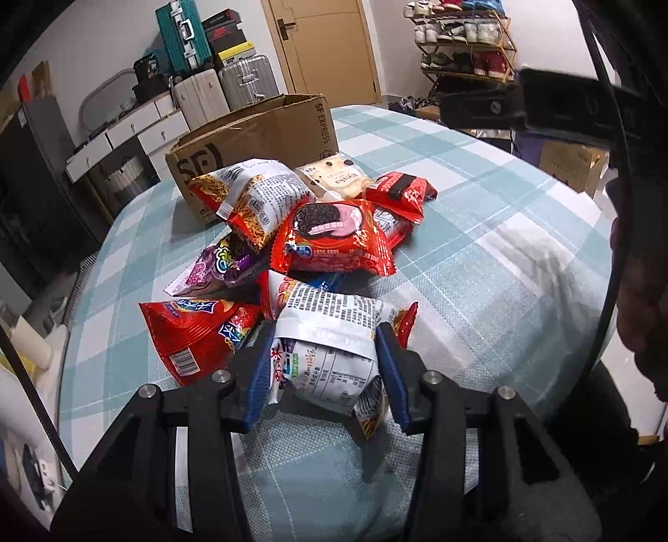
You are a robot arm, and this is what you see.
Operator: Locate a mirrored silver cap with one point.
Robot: I can't see the mirrored silver cap here.
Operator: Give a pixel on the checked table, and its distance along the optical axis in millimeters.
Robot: x=480, y=258, 204 millimeters
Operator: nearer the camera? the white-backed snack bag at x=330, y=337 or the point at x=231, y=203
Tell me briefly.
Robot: The white-backed snack bag at x=330, y=337, I think.
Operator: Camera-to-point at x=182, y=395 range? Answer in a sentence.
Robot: It's about 67 millimeters away.
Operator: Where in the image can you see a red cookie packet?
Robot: x=334, y=237
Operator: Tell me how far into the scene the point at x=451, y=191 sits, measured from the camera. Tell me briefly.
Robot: 283 millimeters, roughly.
